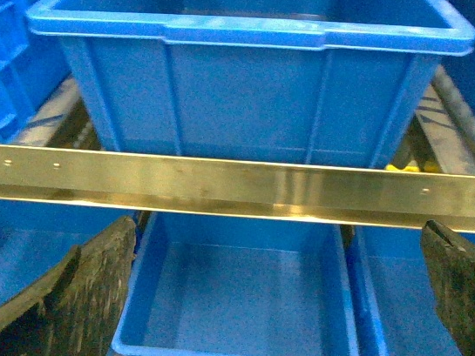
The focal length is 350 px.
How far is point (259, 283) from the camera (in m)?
0.82
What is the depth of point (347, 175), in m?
0.30
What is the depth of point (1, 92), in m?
0.37
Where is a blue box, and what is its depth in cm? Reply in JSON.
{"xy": [223, 285], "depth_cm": 81.7}
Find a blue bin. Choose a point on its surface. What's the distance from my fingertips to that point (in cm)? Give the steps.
Where the fingertips would meet: pixel (272, 225), depth ~ 10.2 cm
Blue bin: pixel (245, 49), depth ~ 27.5 cm
Forward = object depth - fingertip depth = 27.5 - 10.2 = 17.3 cm
Right of the fingertips ~ -0.6 cm
Down from the fingertips ~ -10.3 cm
Straight-line distance = sqrt(forward**2 + right**2 + down**2) = sqrt(17.3**2 + (-0.6)**2 + (-10.3)**2) = 20.1 cm
